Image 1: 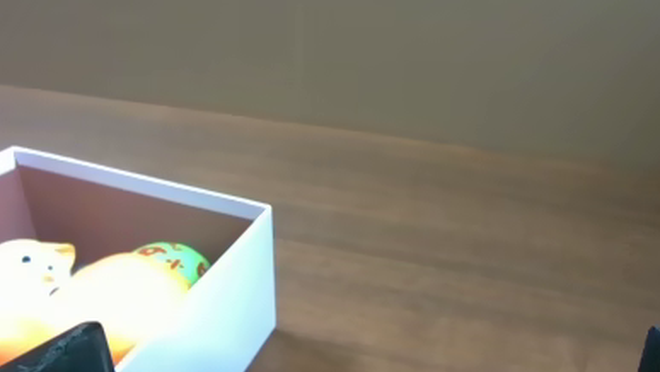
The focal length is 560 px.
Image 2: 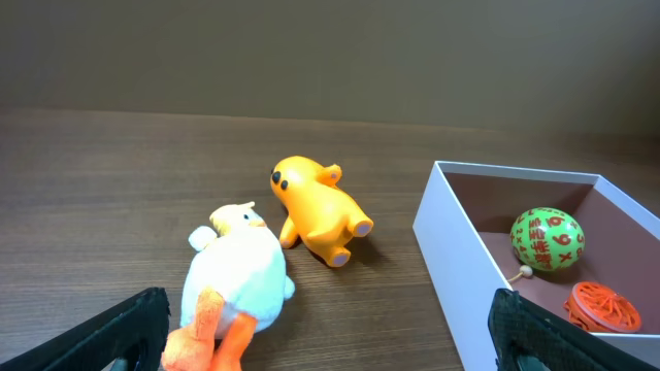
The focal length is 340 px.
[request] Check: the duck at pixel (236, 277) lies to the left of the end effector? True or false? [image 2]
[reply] True
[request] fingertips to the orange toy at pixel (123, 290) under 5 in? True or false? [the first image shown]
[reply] False
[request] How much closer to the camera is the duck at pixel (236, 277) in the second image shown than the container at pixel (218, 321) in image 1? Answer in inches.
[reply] 2.1 in
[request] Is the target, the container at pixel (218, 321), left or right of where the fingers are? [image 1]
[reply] Left
